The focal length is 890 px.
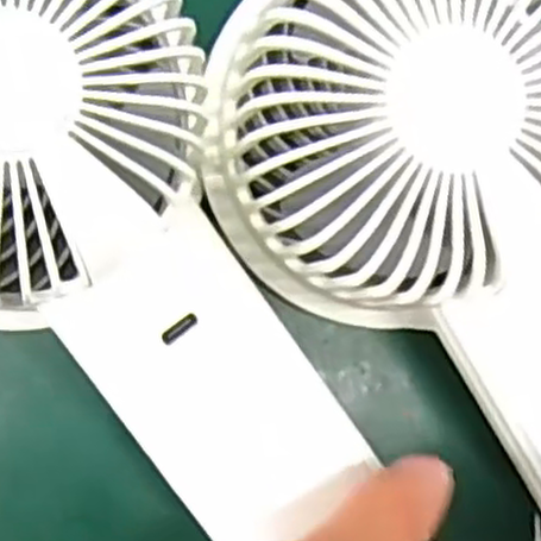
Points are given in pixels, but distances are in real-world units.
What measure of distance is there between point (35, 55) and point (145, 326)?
56 mm

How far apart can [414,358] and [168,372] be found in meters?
0.070

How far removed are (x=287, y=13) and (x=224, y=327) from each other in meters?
0.064

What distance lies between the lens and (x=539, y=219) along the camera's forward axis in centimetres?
19.3

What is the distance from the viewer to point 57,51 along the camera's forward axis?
0.171 metres

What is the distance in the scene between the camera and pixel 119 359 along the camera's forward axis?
18.1cm

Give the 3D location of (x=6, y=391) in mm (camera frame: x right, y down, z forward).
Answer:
(-62, 28, 203)

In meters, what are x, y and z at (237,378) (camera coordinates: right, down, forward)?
(-0.007, 0.023, 0.185)

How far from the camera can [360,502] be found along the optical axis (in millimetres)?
163

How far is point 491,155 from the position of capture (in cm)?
18.8

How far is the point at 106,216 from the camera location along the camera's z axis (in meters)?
0.175

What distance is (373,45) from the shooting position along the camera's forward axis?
0.185 meters

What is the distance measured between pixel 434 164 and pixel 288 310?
5.2 cm

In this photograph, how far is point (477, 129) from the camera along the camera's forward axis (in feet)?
0.613

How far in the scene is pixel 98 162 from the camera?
0.174 m

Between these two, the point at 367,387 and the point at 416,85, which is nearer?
the point at 416,85

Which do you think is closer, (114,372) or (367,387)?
(114,372)

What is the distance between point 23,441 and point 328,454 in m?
0.073

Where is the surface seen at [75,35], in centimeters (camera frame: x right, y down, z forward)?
(-3.7, -4.5, 17.3)

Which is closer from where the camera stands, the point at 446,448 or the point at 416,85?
the point at 416,85
